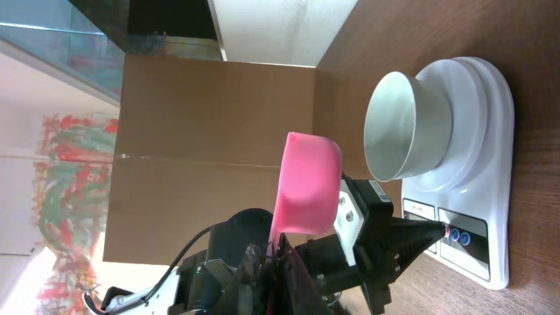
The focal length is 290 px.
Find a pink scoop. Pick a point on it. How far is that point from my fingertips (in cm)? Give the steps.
Where the fingertips would meet: pixel (277, 261), depth ≈ 9.5 cm
Pink scoop: pixel (306, 206), depth ≈ 10.7 cm
Forward = object depth - fingertip depth = 10.7 - 9.5 = 1.2 cm
Right of the fingertips ≈ 1.1 cm
Down from the fingertips ≈ -1.6 cm
Straight-line distance = sqrt(forward^2 + right^2 + down^2) = sqrt(1.2^2 + 1.1^2 + (-1.6)^2) = 2.3 cm
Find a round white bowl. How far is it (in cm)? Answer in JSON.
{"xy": [399, 115], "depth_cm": 35.9}
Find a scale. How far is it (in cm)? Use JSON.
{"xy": [458, 195], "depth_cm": 28.3}
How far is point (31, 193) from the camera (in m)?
2.410
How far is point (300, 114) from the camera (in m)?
1.134
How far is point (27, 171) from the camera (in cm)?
241.6
